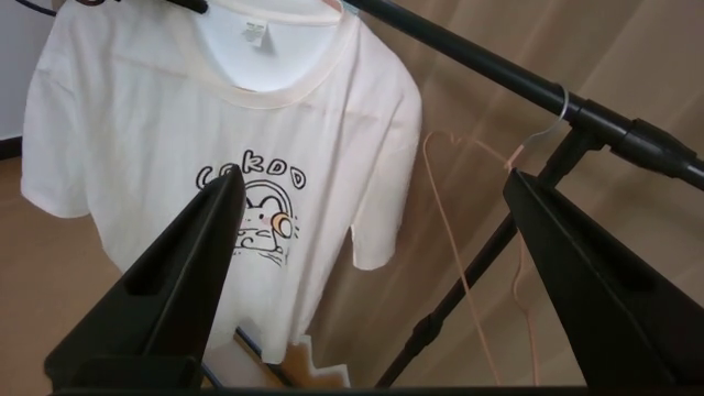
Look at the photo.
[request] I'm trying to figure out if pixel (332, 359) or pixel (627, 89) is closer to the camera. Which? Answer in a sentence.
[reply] In the comparison between pixel (332, 359) and pixel (627, 89), the closer to the camera is pixel (627, 89).
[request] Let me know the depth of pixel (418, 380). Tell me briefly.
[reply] The photo places pixel (418, 380) at a depth of 41.6 inches.
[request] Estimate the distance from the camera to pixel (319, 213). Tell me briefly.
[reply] Looking through the camera, pixel (319, 213) is about 26.0 inches away.
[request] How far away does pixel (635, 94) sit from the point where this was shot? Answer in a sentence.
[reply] Relative to the camera, pixel (635, 94) sits at a depth of 17.5 inches.
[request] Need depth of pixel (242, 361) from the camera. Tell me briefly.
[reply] Along the camera's viewing axis, pixel (242, 361) is 47.7 inches out.
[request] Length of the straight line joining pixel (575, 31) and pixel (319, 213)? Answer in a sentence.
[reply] A string stretched from pixel (575, 31) to pixel (319, 213) would measure 18.6 inches.
